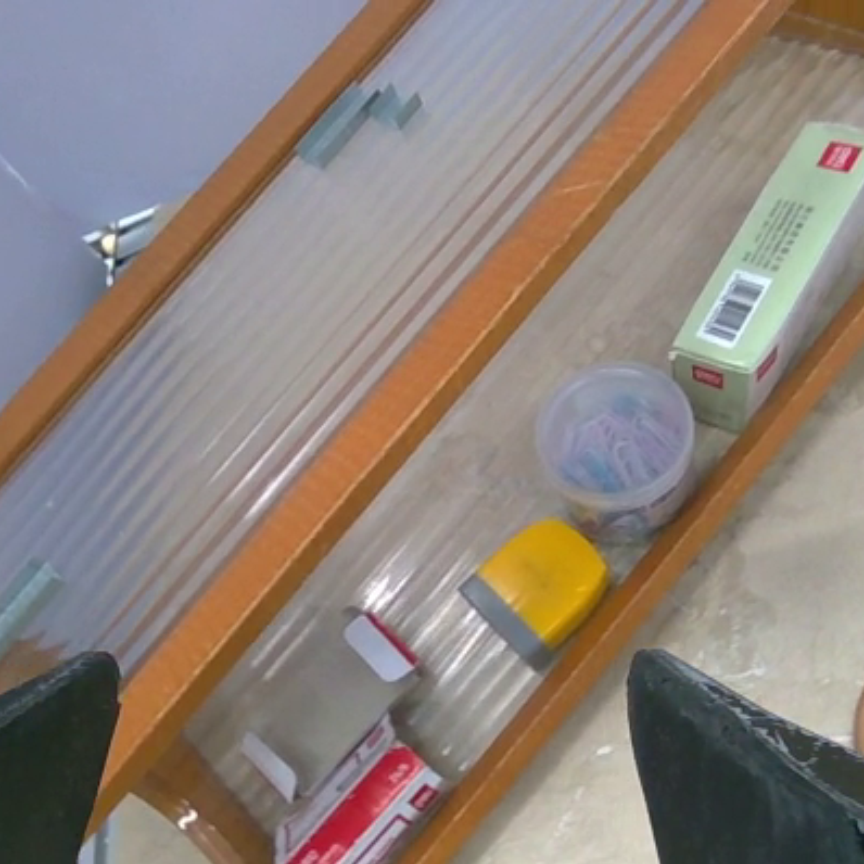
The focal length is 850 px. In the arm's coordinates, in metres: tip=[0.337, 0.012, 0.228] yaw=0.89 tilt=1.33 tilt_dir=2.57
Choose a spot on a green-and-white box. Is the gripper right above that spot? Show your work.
Green-and-white box: pixel (741, 337)
Spot straight below the gripper: (602, 829)
Gap right in the image ≈ 0.081 m
Gap up in the image ≈ 0.164 m
Image right, in the arm's axes = (cos(yaw), sin(yaw)) = (cos(0.89), sin(0.89)) = (0.629, 0.777)
Image up, in the arm's axes = (-sin(yaw), cos(yaw)) = (-0.777, 0.629)
Move = gap right × image right + gap up × image up = 0.081 × (0.629, 0.777) + 0.164 × (-0.777, 0.629) = (-0.076, 0.166) m
Goal = tip + move = (0.337, 0.012) + (-0.076, 0.166) = (0.261, 0.178) m
Distance to move = √((-0.076)² + 0.166²) = 0.183 m
Lined up (within 0.02 m)? 0.183 ≥ 0.02, so no
